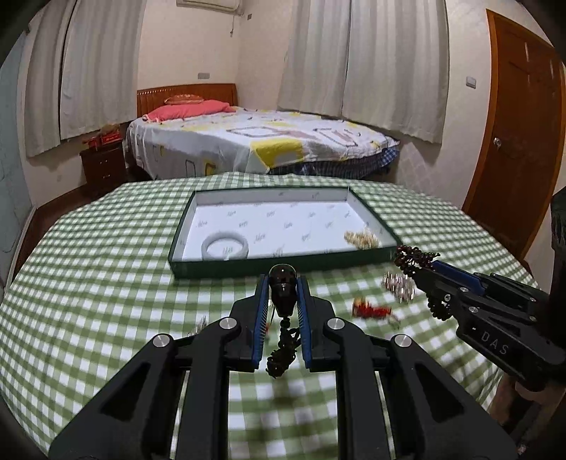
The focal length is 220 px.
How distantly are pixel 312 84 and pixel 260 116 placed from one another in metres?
0.675

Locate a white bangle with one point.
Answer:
(225, 247)

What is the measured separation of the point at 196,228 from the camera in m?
0.351

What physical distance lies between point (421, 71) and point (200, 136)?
1594 mm

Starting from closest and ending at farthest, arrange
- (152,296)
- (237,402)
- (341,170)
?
(237,402) → (152,296) → (341,170)

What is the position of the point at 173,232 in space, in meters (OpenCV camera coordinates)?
(-0.186, 0.007, 0.338)

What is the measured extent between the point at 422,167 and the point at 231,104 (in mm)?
2436

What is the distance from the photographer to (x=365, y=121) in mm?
1560

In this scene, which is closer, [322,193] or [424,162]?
[322,193]

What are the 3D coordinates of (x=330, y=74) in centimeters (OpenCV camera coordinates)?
(41.9, -136.3, 154.9)

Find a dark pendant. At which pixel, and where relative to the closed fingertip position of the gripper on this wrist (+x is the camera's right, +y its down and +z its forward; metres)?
[282,288], offset (0.000, -0.001, -0.013)

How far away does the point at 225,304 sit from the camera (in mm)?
231

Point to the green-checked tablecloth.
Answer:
(88, 283)

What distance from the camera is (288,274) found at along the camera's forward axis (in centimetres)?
12.3

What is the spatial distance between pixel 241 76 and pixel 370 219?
2923mm

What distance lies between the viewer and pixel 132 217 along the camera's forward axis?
0.369m

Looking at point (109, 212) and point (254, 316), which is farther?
point (109, 212)

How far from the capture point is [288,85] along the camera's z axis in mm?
1898

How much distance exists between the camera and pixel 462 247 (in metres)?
0.353

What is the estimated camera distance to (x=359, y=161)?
1.124 m
